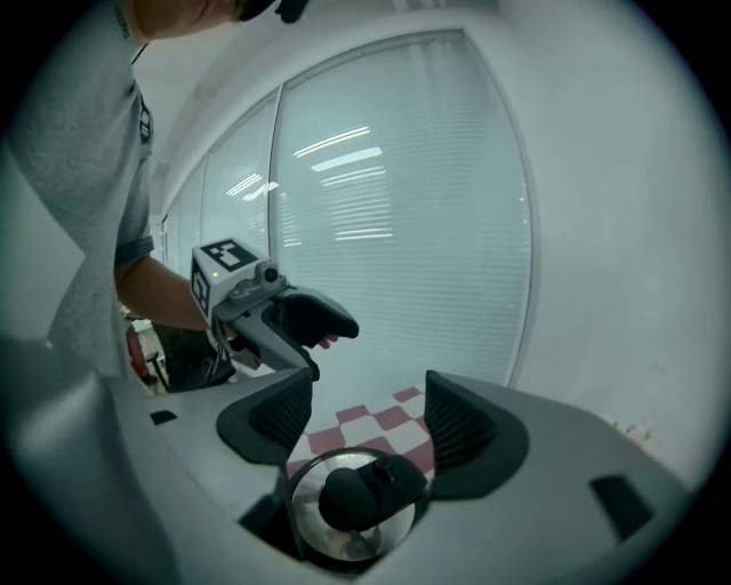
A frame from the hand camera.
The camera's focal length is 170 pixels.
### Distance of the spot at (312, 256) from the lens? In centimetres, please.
70.6

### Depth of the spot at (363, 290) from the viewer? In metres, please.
0.642

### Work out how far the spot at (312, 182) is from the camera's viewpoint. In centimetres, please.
65.1

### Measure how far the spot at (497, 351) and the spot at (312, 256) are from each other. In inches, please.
31.1

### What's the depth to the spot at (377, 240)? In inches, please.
23.3

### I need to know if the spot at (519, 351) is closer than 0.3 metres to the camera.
no

